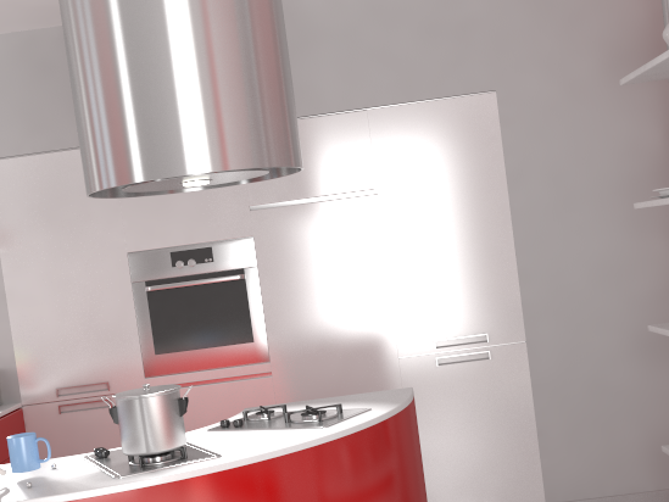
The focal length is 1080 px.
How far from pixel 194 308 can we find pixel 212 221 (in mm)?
421

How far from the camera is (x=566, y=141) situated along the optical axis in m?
5.04

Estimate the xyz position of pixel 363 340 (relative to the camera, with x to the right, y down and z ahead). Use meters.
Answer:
(0.14, 0.42, 5.05)

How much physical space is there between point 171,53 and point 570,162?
8.65ft

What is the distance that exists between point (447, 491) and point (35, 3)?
2.86 metres

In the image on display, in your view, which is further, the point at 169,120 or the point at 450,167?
the point at 450,167

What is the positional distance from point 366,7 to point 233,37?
220 centimetres

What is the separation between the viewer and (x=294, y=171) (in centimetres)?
335

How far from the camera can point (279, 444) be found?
3.02 metres

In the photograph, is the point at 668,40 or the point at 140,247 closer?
the point at 668,40

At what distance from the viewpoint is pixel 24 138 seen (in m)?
5.07

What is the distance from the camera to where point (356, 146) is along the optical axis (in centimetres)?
505

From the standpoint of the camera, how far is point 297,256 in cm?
506

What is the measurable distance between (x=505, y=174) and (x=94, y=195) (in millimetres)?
2351

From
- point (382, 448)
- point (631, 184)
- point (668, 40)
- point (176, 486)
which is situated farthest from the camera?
point (631, 184)

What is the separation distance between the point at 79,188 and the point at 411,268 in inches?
62.8

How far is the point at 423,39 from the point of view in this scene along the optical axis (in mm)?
5052

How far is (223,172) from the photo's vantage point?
119 inches

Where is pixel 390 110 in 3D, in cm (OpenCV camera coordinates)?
(26, -65, 505)

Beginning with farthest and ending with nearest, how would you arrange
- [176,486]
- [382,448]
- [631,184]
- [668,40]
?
[631,184] > [668,40] > [382,448] > [176,486]

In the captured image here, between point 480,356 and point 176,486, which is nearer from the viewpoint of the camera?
point 176,486

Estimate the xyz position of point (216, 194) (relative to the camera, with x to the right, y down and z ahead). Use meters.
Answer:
(-0.55, -0.26, 5.06)

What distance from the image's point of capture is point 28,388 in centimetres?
507
